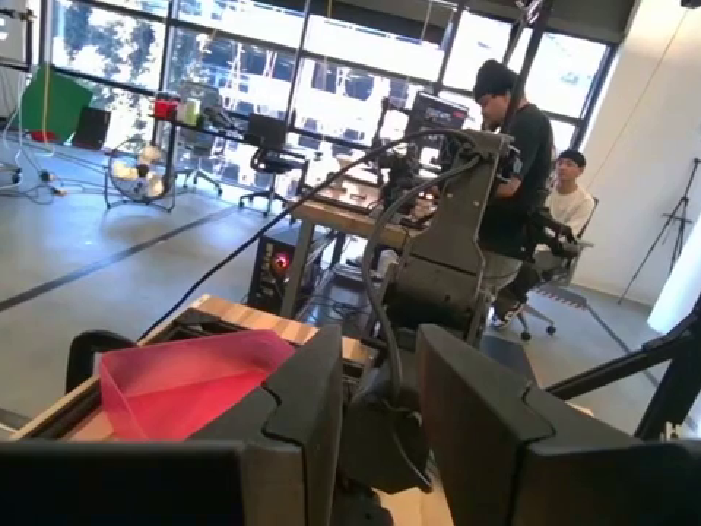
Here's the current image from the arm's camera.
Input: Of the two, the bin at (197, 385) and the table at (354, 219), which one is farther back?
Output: the table
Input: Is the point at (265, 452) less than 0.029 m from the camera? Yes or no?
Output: no
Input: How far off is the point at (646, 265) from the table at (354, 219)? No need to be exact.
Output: approximately 3.8 m
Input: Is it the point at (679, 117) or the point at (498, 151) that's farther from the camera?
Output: the point at (679, 117)
